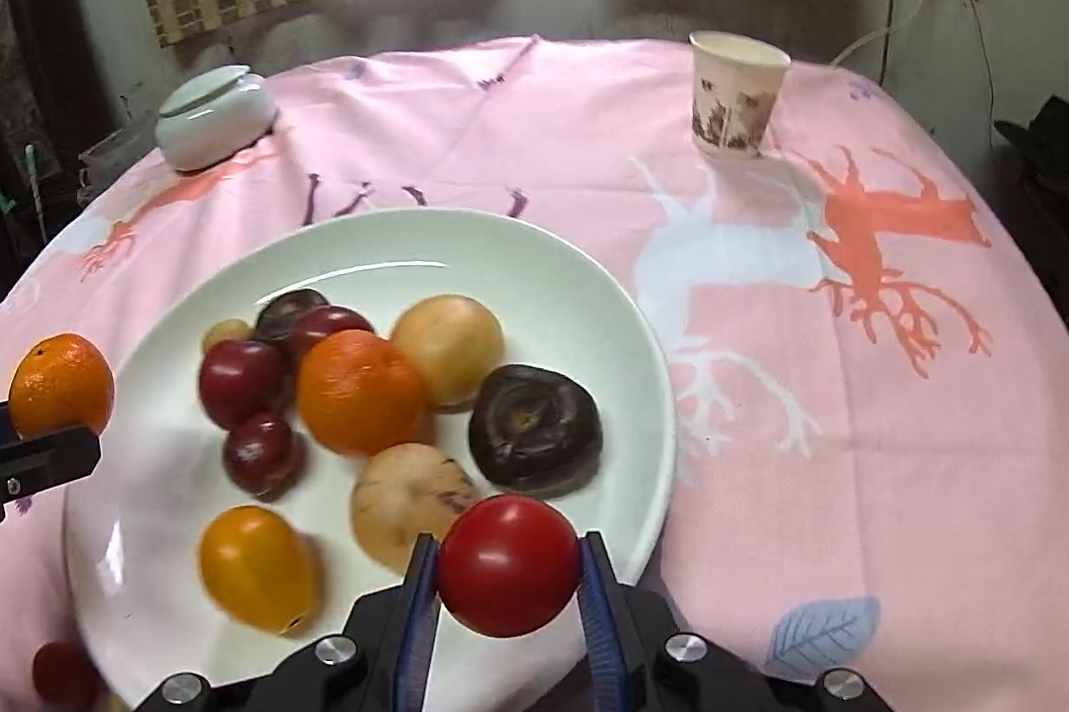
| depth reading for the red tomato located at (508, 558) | 106 mm |
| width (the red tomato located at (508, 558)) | 30 mm |
